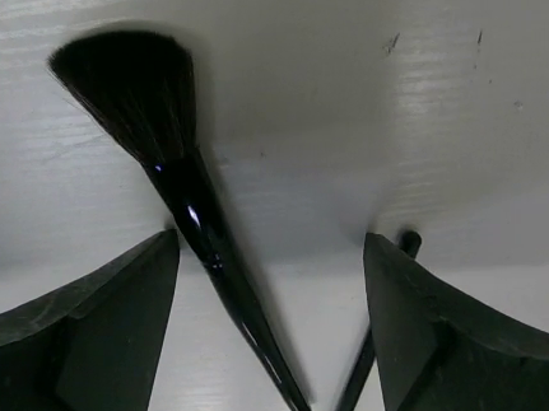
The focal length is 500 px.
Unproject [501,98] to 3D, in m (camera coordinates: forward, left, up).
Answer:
(0.121, -0.056, 0.027)

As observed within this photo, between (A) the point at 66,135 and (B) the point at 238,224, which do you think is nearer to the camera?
(A) the point at 66,135

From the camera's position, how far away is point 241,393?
0.718 feet

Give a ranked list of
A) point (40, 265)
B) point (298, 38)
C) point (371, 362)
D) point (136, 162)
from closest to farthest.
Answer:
point (298, 38) < point (136, 162) < point (40, 265) < point (371, 362)

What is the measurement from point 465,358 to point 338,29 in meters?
0.08

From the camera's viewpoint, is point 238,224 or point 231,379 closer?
point 238,224

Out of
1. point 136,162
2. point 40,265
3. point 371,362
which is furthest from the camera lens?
point 371,362

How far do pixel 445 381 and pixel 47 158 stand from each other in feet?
0.37

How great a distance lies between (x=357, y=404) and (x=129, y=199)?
14.4 centimetres

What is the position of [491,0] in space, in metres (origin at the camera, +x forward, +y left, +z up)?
(0.105, -0.047, 0.045)

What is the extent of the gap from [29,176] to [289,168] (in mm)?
72

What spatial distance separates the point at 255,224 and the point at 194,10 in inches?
2.59

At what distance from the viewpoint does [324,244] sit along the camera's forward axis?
157mm

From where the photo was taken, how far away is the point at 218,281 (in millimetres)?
154

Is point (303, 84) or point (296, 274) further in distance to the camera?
point (296, 274)

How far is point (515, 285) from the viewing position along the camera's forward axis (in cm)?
17.0

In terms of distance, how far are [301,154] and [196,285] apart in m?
0.06

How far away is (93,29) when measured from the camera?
11.1 centimetres

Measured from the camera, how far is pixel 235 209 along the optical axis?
146mm

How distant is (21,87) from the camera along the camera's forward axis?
0.396ft

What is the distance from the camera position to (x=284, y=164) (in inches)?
5.35

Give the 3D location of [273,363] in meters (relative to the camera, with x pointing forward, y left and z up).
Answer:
(0.184, 0.000, -0.057)

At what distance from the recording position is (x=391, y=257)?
118 mm
